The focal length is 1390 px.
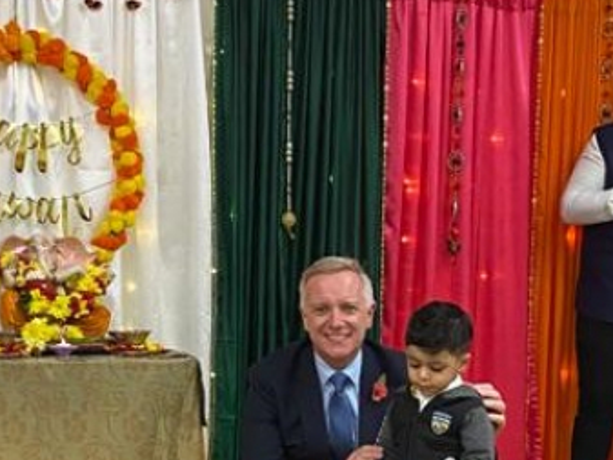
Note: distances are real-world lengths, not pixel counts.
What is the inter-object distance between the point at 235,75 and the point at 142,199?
1.66 feet

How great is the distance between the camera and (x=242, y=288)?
4.55 metres

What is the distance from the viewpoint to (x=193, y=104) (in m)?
4.53

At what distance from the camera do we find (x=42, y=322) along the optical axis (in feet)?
12.7

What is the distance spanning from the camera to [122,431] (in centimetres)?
379

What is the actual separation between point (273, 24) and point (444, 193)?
846mm

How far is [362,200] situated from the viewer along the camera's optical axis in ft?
15.5

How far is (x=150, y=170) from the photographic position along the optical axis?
4498mm

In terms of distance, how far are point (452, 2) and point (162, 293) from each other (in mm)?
1442

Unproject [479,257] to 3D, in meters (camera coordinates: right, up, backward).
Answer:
(0.61, -0.10, -4.93)

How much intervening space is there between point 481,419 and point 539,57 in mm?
2377

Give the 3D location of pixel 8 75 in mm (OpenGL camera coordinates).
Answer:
(-913, 472, -4341)

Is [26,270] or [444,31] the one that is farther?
[444,31]

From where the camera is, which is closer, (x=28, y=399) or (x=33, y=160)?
(x=28, y=399)

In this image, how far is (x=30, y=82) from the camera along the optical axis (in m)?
4.36

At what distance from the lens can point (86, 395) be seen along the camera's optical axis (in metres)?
3.76

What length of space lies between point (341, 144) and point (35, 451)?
1.56 metres

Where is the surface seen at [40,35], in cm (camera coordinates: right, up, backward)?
(-81, 59, -432)

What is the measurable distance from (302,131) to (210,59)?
387 mm

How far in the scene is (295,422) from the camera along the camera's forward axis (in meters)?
3.41

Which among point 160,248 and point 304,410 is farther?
point 160,248
